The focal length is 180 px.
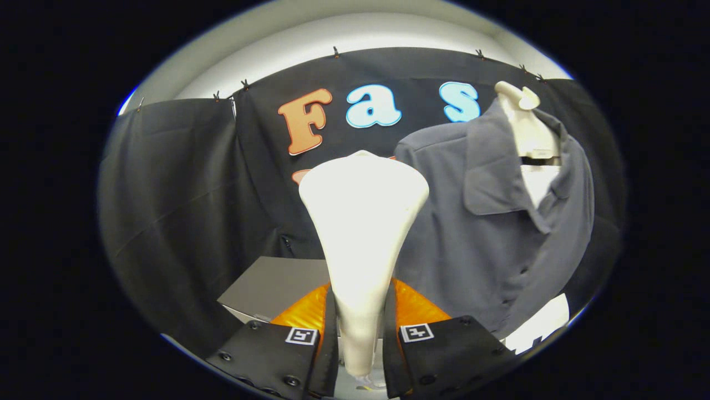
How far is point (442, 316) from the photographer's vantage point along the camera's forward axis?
72 mm

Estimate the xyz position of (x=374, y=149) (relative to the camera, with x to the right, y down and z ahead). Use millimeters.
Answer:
(62, -274, 764)

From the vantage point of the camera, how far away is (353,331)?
10.4cm

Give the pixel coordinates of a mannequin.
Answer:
[527,128]

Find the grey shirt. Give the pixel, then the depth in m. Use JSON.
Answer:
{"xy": [499, 222], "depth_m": 0.172}

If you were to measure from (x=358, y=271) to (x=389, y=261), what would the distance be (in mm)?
23

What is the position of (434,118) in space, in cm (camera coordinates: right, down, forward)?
(32.9, -43.0, 66.2)

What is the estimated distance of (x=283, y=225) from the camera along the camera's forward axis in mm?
979

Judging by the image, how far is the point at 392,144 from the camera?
2.433 feet

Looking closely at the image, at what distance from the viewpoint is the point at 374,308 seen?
104 millimetres

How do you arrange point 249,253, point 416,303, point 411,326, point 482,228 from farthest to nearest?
point 249,253 > point 482,228 > point 416,303 > point 411,326

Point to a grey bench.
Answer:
(272, 283)

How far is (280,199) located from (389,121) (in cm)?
71.9

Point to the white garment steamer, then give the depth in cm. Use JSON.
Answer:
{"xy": [361, 234], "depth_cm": 11.5}

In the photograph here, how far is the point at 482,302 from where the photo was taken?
7.00 inches

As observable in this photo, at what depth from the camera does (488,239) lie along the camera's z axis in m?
0.172

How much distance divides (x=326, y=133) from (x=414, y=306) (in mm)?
840

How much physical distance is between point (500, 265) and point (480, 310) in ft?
0.324

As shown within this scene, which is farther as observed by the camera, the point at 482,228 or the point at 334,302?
the point at 482,228

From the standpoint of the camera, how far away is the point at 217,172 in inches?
25.13

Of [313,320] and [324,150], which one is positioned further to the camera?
[324,150]
